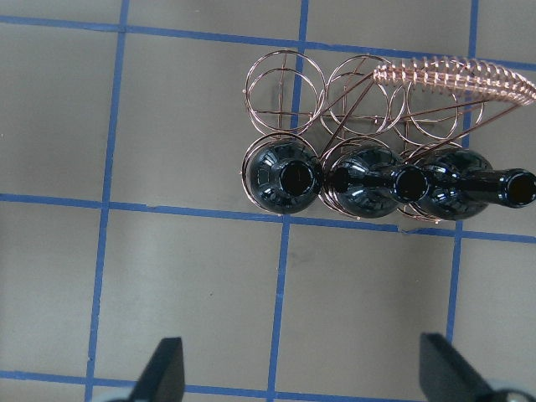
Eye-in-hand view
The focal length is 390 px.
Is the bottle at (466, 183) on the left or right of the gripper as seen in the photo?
right
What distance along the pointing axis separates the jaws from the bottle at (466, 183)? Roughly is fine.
approx. 7in
